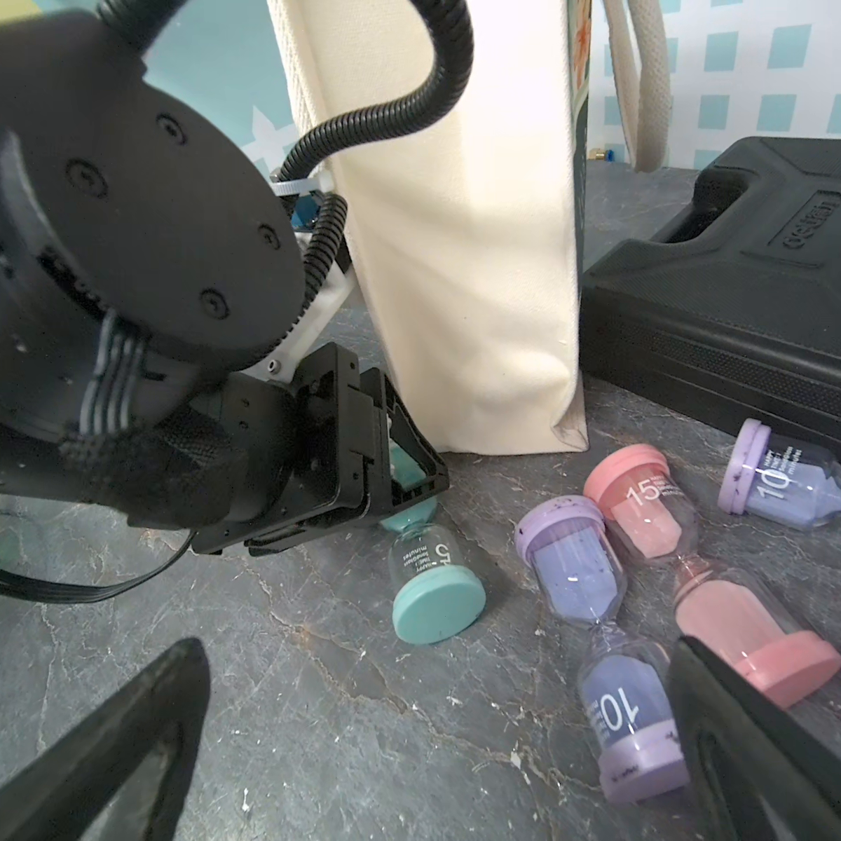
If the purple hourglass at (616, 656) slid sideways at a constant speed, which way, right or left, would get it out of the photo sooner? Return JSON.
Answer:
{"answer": "right"}
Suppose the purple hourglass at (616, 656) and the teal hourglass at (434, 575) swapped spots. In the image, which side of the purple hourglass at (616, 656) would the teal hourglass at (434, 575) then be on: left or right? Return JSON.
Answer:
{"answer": "right"}
